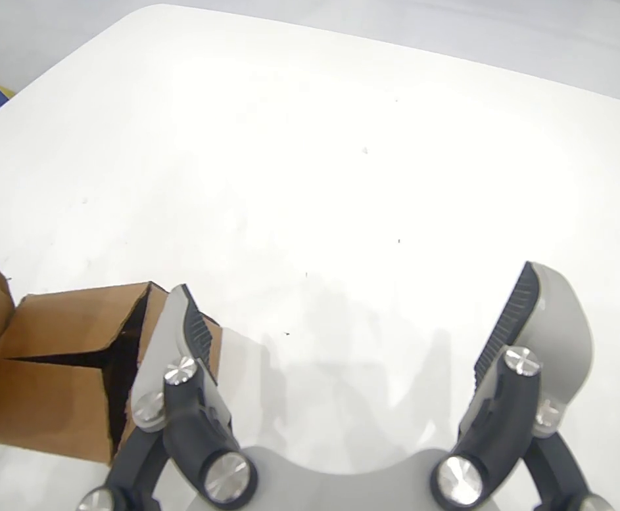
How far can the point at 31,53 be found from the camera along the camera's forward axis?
2.22 meters

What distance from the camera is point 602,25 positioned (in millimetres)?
1440

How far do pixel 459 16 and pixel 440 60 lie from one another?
5.914 ft

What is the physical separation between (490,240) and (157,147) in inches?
13.47

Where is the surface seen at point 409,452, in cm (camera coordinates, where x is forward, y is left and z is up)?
(17.6, -6.0, -11.6)

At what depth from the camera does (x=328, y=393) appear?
0.658 ft

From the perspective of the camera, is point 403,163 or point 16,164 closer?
point 403,163

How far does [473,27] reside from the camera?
1.58m

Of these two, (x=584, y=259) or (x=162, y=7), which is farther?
(x=162, y=7)

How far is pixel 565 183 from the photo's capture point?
253 mm

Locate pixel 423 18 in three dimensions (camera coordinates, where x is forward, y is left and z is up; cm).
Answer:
(168.6, -62.8, 129.9)

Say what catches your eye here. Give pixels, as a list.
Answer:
- carton (54,368)

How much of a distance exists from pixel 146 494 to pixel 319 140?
306 mm

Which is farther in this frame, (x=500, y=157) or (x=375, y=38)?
(x=375, y=38)

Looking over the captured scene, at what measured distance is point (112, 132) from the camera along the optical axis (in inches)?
14.97

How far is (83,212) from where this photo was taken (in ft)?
1.05

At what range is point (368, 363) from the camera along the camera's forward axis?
20.6cm

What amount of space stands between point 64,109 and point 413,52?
450 millimetres
